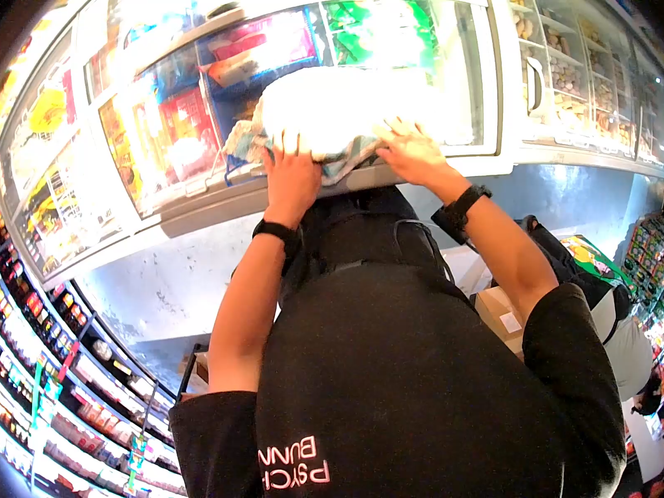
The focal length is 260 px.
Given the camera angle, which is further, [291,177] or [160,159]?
[160,159]

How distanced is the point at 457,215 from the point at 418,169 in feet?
0.304

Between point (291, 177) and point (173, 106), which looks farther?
point (173, 106)

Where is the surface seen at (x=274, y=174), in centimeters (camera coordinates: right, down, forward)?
(-9.7, -12.7, 41.2)

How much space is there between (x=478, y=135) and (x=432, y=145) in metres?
0.174

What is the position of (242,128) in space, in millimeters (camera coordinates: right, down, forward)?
(-159, -214, 395)

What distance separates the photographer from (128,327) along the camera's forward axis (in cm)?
185.3

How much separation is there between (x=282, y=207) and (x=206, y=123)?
457 millimetres

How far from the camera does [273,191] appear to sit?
1.334ft

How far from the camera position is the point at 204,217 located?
1.693 feet

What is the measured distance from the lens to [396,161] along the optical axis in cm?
38.9

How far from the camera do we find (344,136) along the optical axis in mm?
415

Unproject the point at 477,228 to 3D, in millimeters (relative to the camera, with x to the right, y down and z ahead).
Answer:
(192, -30, 297)

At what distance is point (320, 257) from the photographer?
0.391 metres

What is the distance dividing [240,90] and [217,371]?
573mm

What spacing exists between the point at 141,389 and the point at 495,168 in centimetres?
346.2

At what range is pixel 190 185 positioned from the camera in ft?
1.684

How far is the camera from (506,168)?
1.506ft

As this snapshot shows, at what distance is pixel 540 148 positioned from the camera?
488mm

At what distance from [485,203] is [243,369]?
36.1 cm
